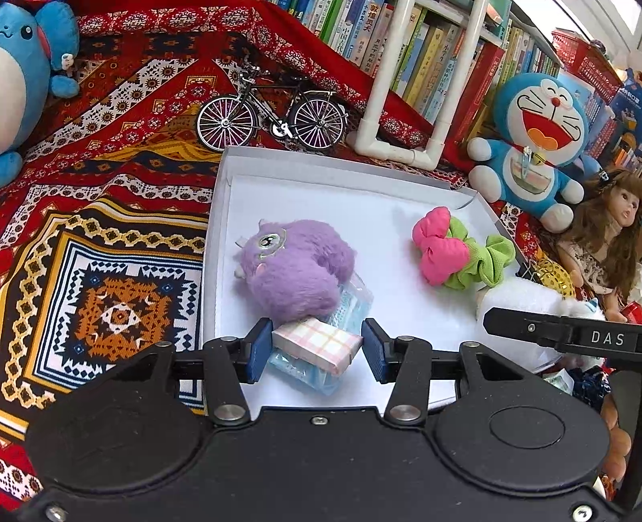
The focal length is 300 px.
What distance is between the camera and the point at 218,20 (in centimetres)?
22.1

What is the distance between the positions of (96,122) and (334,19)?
1.040 feet

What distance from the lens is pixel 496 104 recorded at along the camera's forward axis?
1.212ft

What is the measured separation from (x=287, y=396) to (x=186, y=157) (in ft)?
0.813

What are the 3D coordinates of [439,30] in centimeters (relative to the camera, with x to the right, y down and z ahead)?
(18.1, -33.5, 33.1)

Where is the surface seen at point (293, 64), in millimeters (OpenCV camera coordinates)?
(-30, -223, 303)

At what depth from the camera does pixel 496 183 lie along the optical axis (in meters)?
0.391

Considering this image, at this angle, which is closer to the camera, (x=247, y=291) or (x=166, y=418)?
(x=166, y=418)

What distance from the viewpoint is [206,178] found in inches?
10.25

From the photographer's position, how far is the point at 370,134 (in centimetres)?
35.4

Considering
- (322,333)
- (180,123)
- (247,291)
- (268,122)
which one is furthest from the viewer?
(268,122)

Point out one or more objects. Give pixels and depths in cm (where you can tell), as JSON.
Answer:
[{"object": "white shallow box", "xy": [225, 224]}, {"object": "doll", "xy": [602, 240]}, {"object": "blue mask packet", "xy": [349, 304], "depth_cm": 18.6}, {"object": "white foam sponge", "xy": [517, 297], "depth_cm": 18.7}, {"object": "Doraemon plush", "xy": [529, 148], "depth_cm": 35.3}, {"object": "model bicycle", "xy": [273, 117], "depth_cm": 31.7}]

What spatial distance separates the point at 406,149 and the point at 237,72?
0.242m

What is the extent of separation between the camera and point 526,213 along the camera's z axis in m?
0.414

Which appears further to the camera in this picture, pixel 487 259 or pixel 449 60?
pixel 449 60

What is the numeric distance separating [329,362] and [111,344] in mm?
124

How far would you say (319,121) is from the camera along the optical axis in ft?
1.089

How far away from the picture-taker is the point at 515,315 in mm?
155
